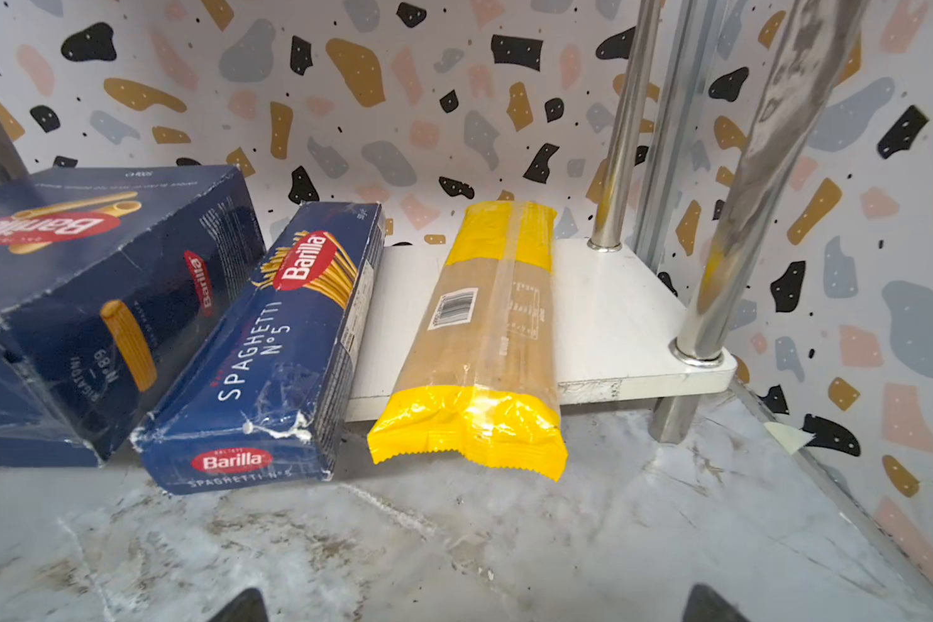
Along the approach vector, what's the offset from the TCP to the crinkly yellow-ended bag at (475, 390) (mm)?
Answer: approximately 103 millimetres
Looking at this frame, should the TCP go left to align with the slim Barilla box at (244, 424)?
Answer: yes
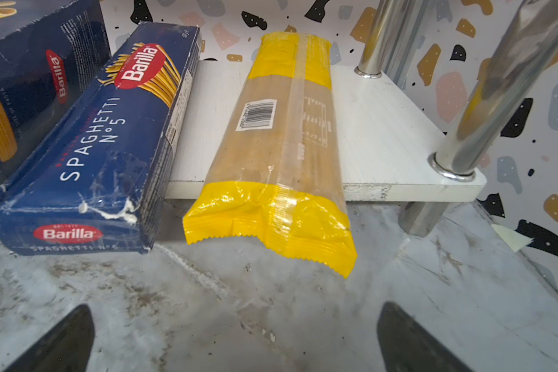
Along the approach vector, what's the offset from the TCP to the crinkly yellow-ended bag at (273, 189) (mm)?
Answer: approximately 66 millimetres
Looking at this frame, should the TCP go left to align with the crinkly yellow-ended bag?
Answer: no
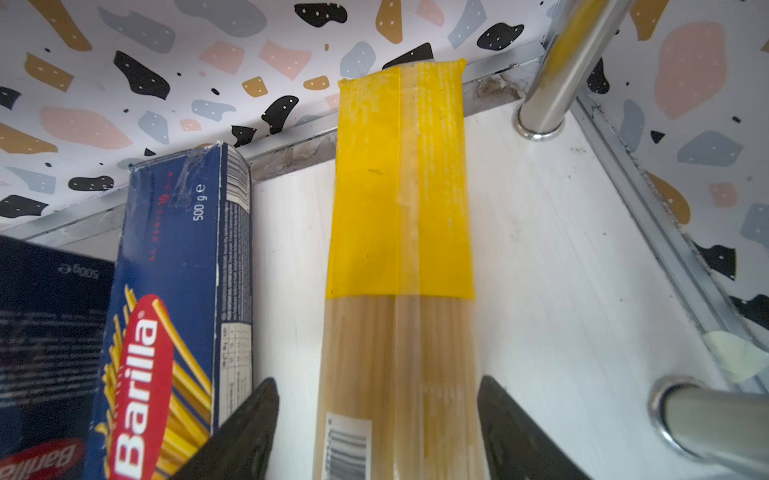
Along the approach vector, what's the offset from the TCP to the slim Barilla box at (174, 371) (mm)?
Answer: approximately 22 millimetres
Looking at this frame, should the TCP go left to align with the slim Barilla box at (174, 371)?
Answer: yes
